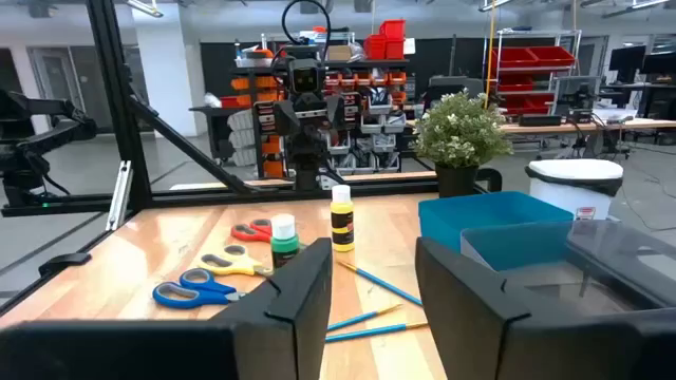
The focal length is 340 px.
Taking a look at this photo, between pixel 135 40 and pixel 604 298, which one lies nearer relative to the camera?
pixel 604 298

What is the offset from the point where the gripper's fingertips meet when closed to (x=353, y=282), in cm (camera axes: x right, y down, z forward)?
(0.7, 9.7, 33.4)

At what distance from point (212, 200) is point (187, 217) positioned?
0.080 meters

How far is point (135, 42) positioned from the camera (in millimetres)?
4497

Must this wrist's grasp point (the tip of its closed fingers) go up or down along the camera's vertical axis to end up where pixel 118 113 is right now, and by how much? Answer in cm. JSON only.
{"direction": "up", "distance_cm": 17.6}

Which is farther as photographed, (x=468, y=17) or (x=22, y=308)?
(x=468, y=17)

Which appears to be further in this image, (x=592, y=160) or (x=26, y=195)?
(x=592, y=160)

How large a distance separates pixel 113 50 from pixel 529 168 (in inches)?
79.02

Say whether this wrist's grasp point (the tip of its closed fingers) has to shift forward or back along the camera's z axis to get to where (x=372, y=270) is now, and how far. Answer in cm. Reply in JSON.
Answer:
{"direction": "forward", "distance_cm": 36.1}

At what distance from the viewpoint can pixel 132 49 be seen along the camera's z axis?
14.829 feet

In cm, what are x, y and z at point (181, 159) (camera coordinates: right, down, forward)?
(-189.2, -39.7, 406.2)

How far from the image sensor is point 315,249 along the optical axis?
94mm

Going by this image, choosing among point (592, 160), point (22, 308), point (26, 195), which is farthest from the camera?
point (592, 160)

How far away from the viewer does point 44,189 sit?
2.457 feet

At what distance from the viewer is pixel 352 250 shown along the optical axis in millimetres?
527

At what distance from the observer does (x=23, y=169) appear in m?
0.699

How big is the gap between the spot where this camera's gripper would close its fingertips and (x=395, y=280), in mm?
355

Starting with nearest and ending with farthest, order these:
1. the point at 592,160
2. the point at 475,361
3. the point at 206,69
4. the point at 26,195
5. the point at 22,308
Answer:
1. the point at 475,361
2. the point at 22,308
3. the point at 26,195
4. the point at 592,160
5. the point at 206,69

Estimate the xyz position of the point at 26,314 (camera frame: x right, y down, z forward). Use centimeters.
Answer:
(-36.9, 14.2, 40.0)

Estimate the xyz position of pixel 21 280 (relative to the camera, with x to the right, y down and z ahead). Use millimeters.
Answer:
(-1969, 538, 2101)

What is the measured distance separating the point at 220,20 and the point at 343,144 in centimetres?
319.0

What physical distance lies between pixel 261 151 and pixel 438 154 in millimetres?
2318

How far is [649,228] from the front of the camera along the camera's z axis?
7.810 feet

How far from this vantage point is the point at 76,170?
155.97 inches

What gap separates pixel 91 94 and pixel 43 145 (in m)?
4.916

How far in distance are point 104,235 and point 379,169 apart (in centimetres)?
194.3

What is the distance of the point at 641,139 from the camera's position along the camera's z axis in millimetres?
4418
